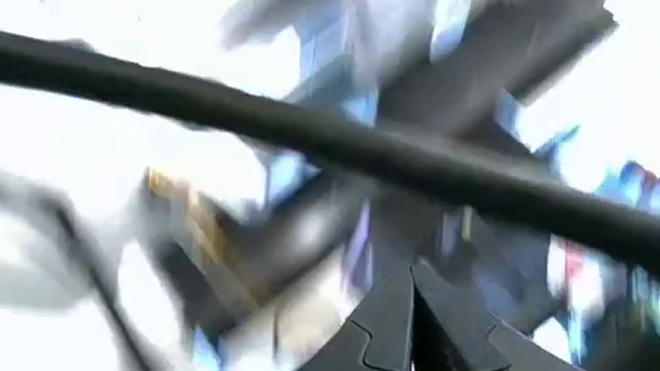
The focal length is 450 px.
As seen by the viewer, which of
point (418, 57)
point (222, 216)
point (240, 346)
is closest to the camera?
point (240, 346)

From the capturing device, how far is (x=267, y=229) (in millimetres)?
2236

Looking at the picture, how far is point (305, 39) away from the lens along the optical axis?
2406 mm

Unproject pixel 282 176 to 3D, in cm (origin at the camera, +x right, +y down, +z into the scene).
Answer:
(-23.2, -4.3, 229.3)

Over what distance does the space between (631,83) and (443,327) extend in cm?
297.0

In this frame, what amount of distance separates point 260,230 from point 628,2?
242.8cm

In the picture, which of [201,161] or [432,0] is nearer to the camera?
[201,161]

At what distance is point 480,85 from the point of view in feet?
8.286

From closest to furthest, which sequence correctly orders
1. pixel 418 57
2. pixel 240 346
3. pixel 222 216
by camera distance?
pixel 240 346 < pixel 222 216 < pixel 418 57

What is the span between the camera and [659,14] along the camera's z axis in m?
2.441

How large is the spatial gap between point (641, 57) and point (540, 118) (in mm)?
682

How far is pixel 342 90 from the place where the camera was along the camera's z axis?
247.0 cm

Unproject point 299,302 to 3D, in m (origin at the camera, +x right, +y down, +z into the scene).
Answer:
(-0.141, 0.555, 2.117)

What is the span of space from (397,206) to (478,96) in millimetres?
829

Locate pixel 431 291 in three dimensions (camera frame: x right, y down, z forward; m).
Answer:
(0.020, 0.021, 0.086)

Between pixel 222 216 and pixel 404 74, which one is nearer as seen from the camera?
pixel 222 216

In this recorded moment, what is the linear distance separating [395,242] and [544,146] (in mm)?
1035

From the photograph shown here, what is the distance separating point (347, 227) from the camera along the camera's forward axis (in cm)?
223.8

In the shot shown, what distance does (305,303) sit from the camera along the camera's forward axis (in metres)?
2.115

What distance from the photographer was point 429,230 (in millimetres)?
2243

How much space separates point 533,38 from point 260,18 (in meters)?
1.532

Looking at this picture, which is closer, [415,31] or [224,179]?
[224,179]

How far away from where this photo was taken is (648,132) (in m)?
2.391
